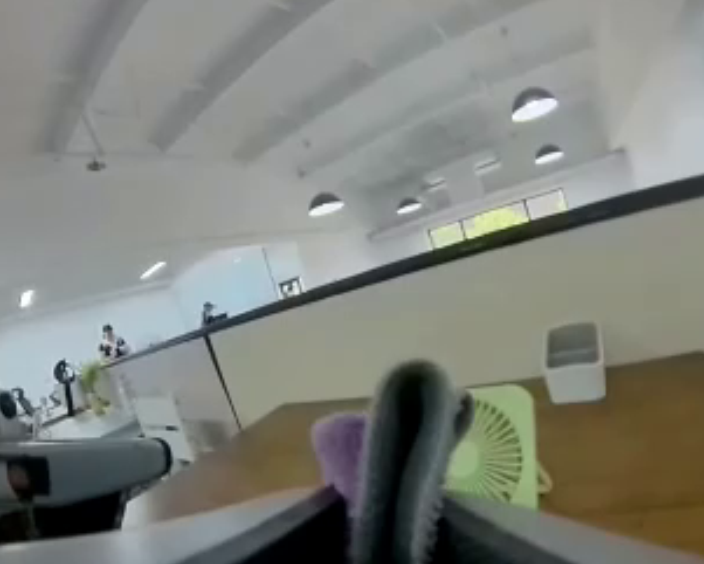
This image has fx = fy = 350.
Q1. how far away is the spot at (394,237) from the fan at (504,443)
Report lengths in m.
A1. around 5.9 meters

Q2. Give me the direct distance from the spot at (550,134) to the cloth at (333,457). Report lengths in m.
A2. around 6.3 meters

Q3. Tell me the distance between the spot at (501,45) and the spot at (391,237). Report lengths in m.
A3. around 3.4 meters

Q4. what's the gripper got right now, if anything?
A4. It looks to be holding a folded grey cloth between its jaws.

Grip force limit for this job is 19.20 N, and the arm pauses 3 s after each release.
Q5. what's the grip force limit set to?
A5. The grip force limit is 19.20 N.

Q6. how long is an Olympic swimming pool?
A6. An Olympic swimming pool is 50 metres long.

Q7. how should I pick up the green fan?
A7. Grip the outer frame gently, avoid the grille.

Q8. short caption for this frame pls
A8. Tilted wrist view of a bright workspace

